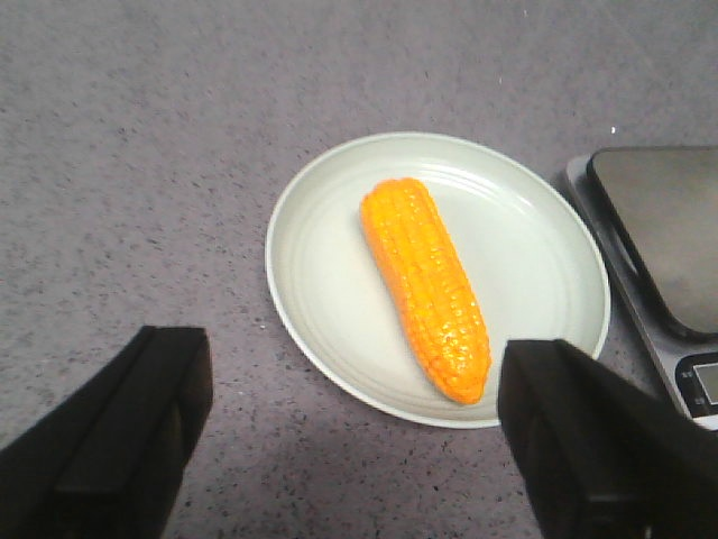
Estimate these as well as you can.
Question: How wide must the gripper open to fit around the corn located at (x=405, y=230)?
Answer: 4.1 cm.

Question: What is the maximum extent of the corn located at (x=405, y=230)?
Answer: 13.2 cm.

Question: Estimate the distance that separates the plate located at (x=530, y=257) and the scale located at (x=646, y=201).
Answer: 8.4 cm.

